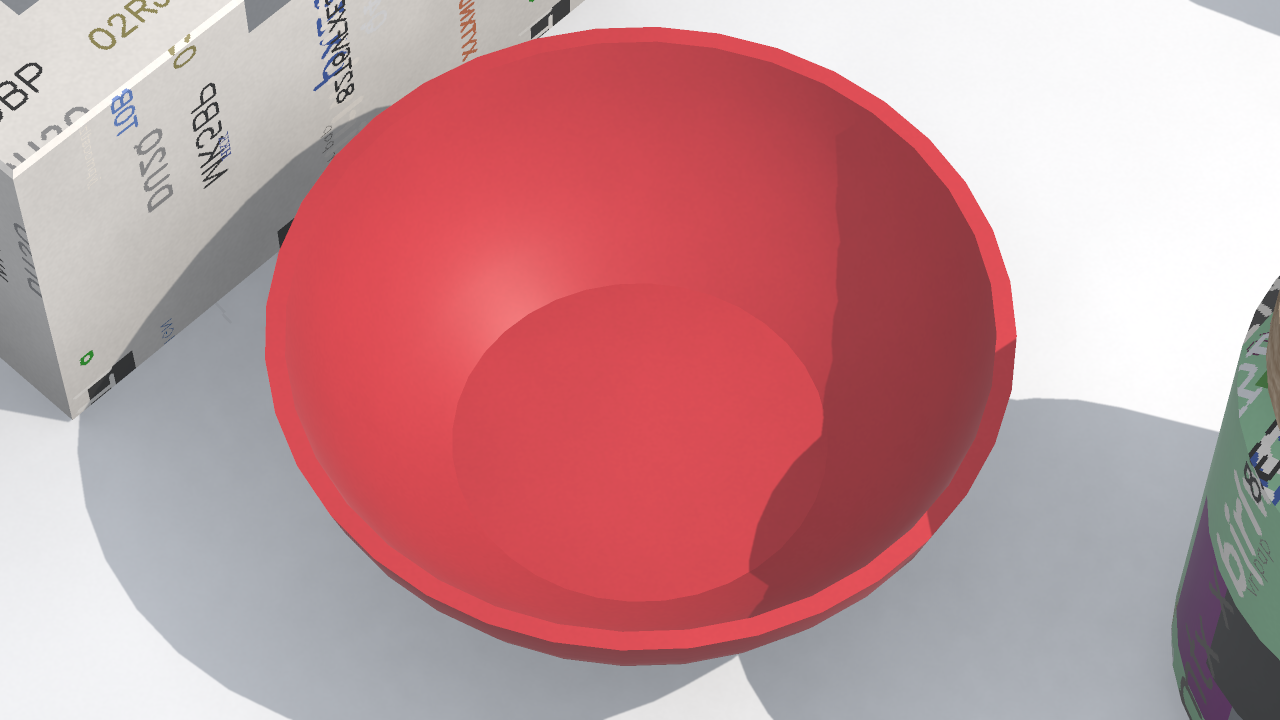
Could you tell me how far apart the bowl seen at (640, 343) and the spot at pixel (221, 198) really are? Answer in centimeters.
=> 7.1
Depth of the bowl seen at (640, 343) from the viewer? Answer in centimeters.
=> 56.0
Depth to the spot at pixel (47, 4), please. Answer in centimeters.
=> 51.9
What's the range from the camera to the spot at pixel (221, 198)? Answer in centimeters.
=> 55.0
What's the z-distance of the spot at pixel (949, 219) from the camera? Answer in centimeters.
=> 53.7
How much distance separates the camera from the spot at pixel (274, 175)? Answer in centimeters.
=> 55.8
